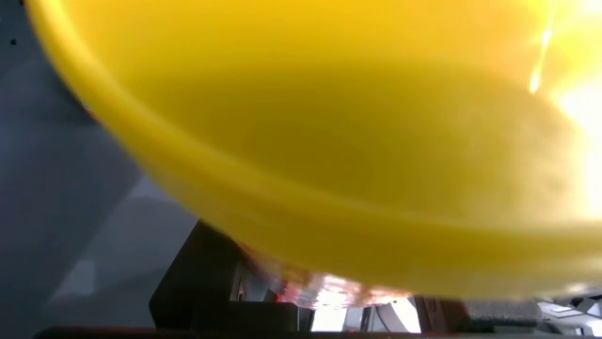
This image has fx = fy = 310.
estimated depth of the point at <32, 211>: 0.219 metres.
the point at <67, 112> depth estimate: 0.263 metres.
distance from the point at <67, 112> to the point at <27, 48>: 0.075 metres.
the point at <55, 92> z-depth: 0.268 metres.
